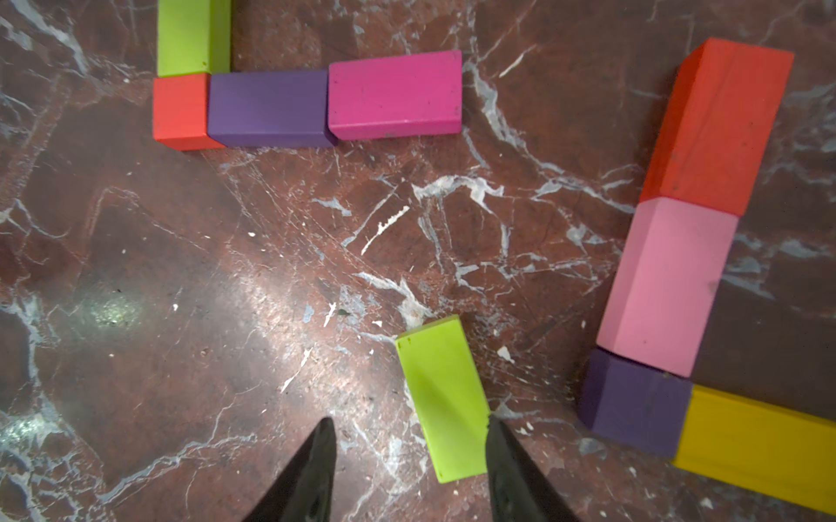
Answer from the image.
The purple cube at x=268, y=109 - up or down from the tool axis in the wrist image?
Up
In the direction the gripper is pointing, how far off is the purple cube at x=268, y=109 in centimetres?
9.1 cm
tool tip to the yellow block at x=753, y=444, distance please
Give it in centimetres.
13.2 cm
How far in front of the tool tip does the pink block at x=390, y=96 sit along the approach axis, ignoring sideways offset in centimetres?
8.4 cm
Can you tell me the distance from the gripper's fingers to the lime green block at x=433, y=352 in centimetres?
3.5 cm
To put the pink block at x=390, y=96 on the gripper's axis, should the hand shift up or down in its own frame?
Up
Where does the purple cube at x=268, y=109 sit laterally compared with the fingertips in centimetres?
Left 6.7 cm
